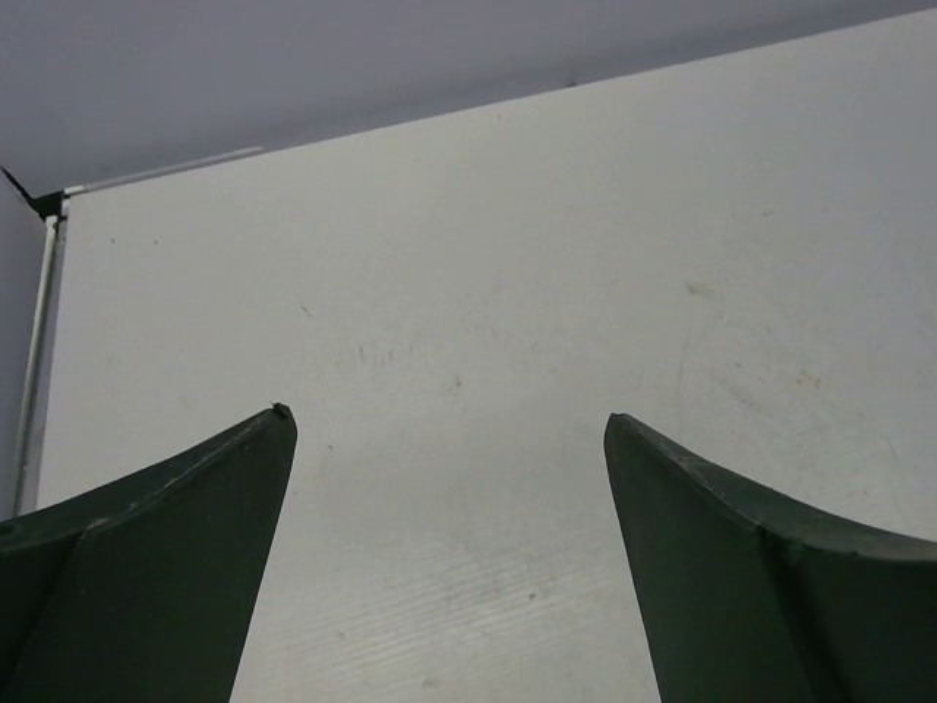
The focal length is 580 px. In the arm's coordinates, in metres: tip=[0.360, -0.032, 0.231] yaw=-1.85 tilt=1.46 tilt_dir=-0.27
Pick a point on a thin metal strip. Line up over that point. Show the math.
Thin metal strip: at (35, 352)
Spot straight below the gripper: (477, 592)
Gap right in the picture ≈ -0.346 m
Gap up in the picture ≈ 0.173 m
Picture right, in the arm's axes = (cos(yaw), sin(yaw)) = (cos(-1.85), sin(-1.85)) = (-0.276, -0.961)
Picture up, in the arm's axes = (-sin(yaw), cos(yaw)) = (0.961, -0.276)
Move = gap right × picture right + gap up × picture up = -0.346 × (-0.276, -0.961) + 0.173 × (0.961, -0.276) = (0.262, 0.285) m
Goal = tip + move = (0.360, -0.032) + (0.262, 0.285) = (0.622, 0.253) m
Distance to move = √(0.262² + 0.285²) = 0.387 m
Lined up before the move (within 0.02 m)? 0.387 ≥ 0.02, so no
